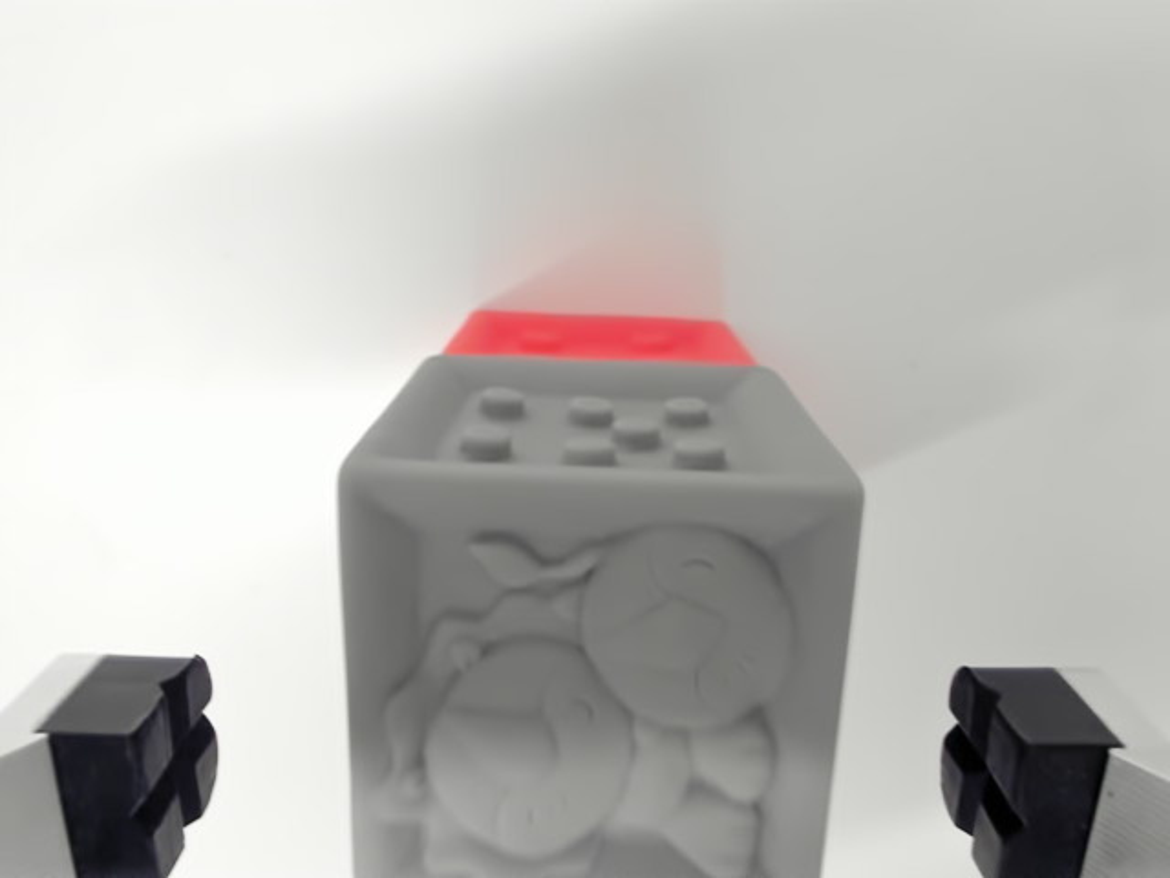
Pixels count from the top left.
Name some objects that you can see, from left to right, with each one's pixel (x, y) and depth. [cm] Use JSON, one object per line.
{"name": "red block", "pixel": [505, 333], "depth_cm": 18.1}
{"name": "gray embossed block", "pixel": [598, 613], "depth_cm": 10.1}

